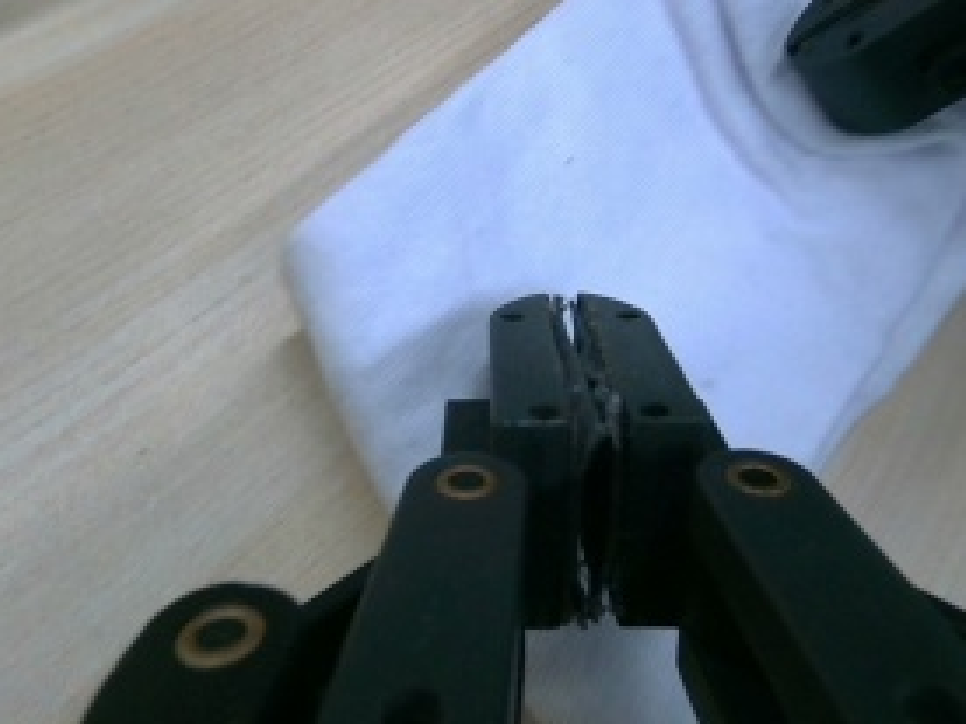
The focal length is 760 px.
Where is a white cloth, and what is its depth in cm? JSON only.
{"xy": [673, 183], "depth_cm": 14.7}
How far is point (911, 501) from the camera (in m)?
0.146
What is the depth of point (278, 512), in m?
0.110
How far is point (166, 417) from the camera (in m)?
0.110
